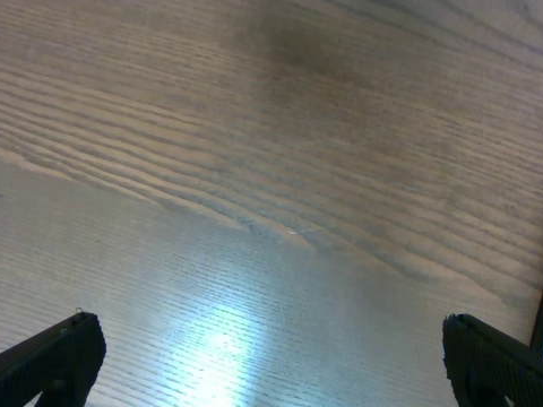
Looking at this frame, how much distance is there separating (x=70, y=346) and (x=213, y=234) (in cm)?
22.9

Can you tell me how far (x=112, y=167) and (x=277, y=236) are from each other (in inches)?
6.03

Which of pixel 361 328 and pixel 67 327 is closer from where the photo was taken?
pixel 67 327

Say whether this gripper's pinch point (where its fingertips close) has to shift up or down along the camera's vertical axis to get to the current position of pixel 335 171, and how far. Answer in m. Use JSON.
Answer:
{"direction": "up", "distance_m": 0.061}

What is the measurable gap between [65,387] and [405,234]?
276mm

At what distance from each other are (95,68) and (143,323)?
8.80 inches

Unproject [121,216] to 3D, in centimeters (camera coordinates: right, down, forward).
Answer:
(-12.9, 1.1, 31.4)

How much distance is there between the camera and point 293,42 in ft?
1.001

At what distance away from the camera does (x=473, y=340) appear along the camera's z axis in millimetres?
80

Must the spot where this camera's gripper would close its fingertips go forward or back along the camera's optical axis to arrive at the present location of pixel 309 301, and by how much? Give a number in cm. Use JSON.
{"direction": "forward", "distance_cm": 21.7}

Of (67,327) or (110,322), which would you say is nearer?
(67,327)

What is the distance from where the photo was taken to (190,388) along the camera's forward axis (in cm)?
31.7

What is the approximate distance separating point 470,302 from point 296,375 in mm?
159

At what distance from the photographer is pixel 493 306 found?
1.009 feet

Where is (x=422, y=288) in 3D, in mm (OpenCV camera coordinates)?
(127, 72, 309)

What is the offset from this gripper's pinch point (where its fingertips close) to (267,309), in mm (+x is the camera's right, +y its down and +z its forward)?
(-2, 56, 218)

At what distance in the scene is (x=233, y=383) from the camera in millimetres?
316

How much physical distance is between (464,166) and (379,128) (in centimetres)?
7.7

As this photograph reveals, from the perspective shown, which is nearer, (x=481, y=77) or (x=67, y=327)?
(x=67, y=327)

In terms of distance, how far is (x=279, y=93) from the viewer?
1.007ft

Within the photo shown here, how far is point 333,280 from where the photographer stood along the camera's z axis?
31.1 cm

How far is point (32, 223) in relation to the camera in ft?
1.038

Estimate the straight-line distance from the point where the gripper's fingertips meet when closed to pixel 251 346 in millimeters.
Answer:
237

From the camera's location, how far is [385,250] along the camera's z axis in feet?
1.013

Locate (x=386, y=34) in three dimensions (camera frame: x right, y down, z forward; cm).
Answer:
(9.5, -14.0, 30.3)
